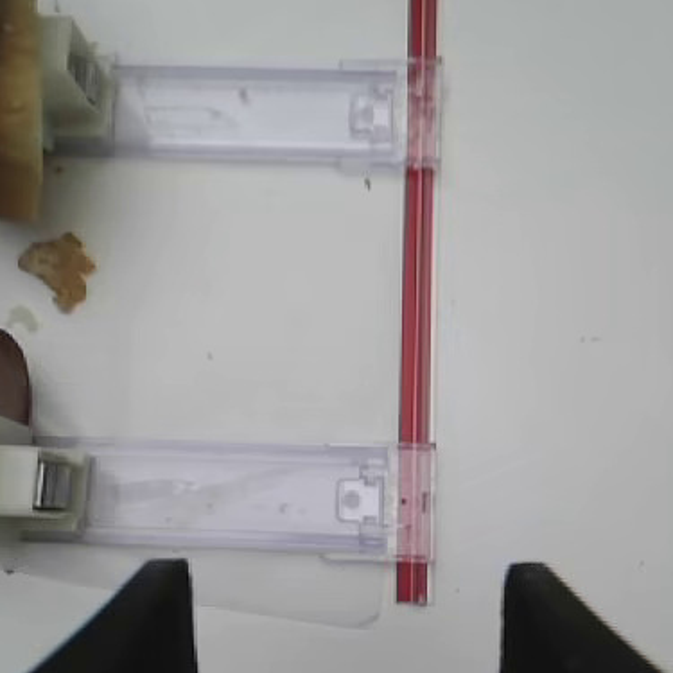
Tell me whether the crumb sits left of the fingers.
yes

